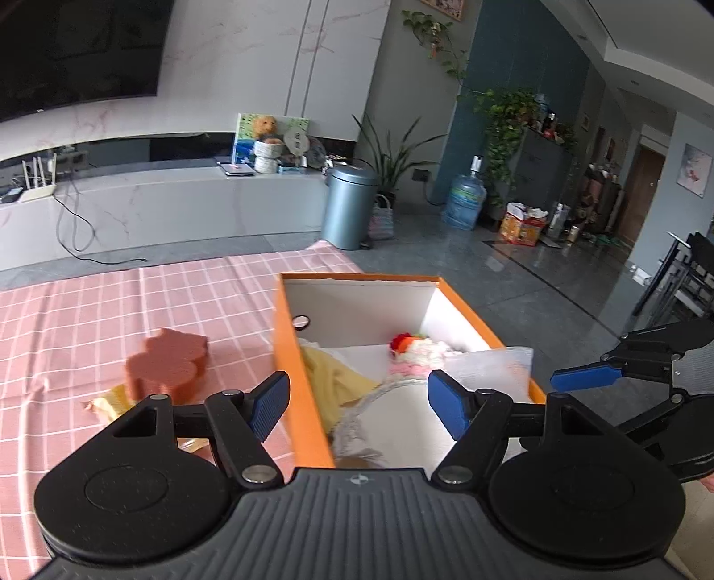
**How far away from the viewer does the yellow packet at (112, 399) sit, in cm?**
Somewhere near 24.5 cm.

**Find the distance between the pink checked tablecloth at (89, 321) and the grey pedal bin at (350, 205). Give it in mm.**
Roughly 1339 mm.

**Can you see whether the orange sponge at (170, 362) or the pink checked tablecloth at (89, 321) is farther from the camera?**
the pink checked tablecloth

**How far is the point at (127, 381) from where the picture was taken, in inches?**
I'd estimate 9.7 in.

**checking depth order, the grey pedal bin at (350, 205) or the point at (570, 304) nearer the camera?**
The grey pedal bin at (350, 205) is the nearer one.

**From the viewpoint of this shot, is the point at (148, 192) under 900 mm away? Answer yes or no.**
no

